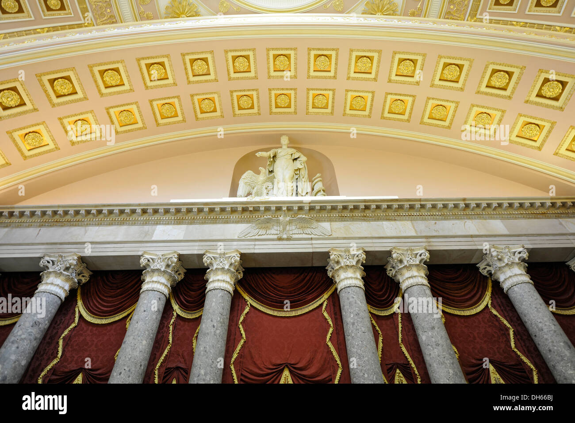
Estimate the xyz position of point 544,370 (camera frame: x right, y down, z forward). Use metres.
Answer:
(4.52, 2.79, 6.81)

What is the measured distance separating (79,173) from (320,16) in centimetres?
765

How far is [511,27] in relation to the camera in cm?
891

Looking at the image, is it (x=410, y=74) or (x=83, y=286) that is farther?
(x=410, y=74)

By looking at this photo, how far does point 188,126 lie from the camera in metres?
11.4

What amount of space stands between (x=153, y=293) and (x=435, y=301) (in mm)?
5330

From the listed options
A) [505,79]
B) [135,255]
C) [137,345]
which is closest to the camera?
[137,345]

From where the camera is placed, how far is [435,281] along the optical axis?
324 inches

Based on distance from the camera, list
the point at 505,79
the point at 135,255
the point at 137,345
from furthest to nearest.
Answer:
the point at 505,79, the point at 135,255, the point at 137,345

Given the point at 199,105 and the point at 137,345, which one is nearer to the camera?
the point at 137,345

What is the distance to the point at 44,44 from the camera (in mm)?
8680

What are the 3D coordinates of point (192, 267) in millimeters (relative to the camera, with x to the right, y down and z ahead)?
(-2049, 1203, 8320)

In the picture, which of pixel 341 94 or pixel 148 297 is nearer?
pixel 148 297

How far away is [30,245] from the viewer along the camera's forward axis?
8.08 meters

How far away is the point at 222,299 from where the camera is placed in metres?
7.24

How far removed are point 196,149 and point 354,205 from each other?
5.47m

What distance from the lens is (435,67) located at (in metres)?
9.88

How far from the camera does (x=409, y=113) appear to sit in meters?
11.0

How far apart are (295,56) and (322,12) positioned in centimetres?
126

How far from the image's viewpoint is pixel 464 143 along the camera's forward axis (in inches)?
424

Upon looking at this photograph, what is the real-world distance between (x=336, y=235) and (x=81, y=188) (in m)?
7.09

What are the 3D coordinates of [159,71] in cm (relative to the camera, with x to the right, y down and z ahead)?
(-333, -366, 1011)

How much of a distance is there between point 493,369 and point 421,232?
2.87m
